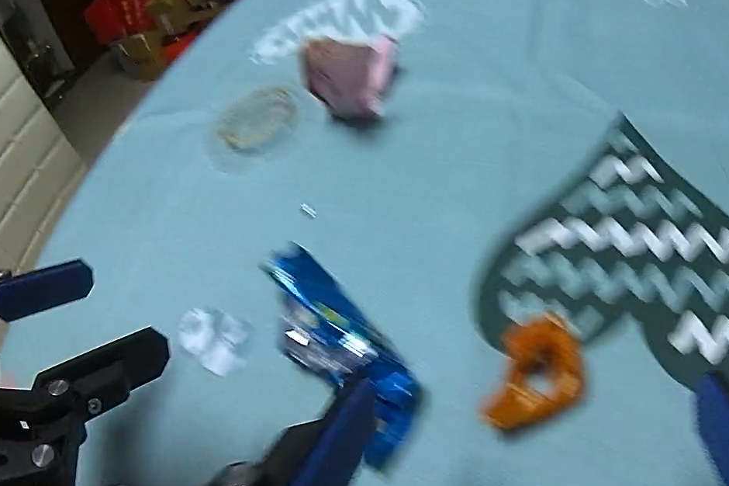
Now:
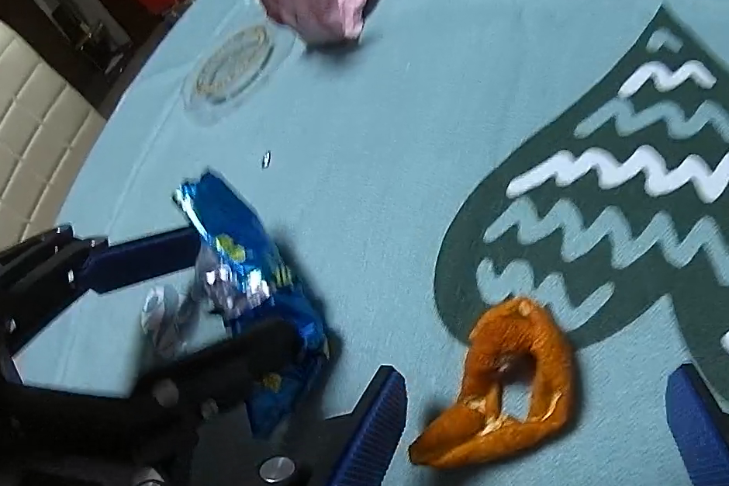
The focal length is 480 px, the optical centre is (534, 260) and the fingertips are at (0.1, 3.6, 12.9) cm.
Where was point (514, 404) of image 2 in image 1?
[540, 386]
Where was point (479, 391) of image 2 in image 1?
[518, 379]
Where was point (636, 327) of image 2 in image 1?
[614, 335]
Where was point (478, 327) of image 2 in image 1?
[518, 333]
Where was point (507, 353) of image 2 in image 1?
[538, 354]
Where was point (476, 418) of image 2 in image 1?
[518, 395]
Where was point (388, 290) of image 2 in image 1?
[434, 315]
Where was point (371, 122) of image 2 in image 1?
[403, 188]
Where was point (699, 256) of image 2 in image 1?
[653, 292]
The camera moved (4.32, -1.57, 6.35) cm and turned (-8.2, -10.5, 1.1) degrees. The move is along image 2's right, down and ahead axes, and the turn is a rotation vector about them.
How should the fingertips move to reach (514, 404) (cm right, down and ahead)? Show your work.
Same point in image 1: (540, 386)
Lens distortion: small
Without the rotation = (540, 386) rotated by (8.2, 10.5, -1.1) degrees = (630, 315)
Shift in x = 630 − 514 = 116 px
Pixels from centre = 630 − 534 = 96 px
Depth = (focal length × move right − pixels from centre × move ahead) / shift = (480 × 4.32 − 96 × 6.35) / 116 = (2073.6 − 609.6) / 116 = 1464 / 116 = 12.6 cm
Right of the camera = (x − centre x) × depth / focal length = (514 − 534) × 12.6 / 480 = -0.5 cm
Down from the camera = (y − centre y) × depth / focal length = (404 − 260) × 12.6 / 480 = 3.8 cm
Offset = (right, down, depth) − fingertips = (-0.5, 3.8, 12.6) − (0.1, 3.6, 12.9) = (-0.6, 0.2, -0.3) cm
Is that point where the fingertips would close? yes
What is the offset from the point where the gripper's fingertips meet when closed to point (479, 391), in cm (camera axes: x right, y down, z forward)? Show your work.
Same point in image 1: (518, 379)
Lens distortion: small
Without the rotation = (518, 379) rotated by (8.2, 10.5, -1.1) degrees = (608, 308)
Shift in x = 608 − 479 = 129 px
Pixels from centre = 608 − 534 = 74 px
Depth = (focal length × move right − pixels from centre × move ahead) / shift = (480 × 4.32 − 74 × 6.35) / 129 = (2073.6 − 469.9) / 129 = 1603.7 / 129 = 12.4 cm
Right of the camera = (x − centre x) × depth / focal length = (479 − 534) × 12.4 / 480 = -1.4 cm
Down from the camera = (y − centre y) × depth / focal length = (391 − 260) × 12.4 / 480 = 3.4 cm
Offset = (right, down, depth) − fingertips = (-1.4, 3.4, 12.4) − (0.1, 3.6, 12.9) = (-1.5, -0.2, -0.5) cm
Is that point where the fingertips would close? yes
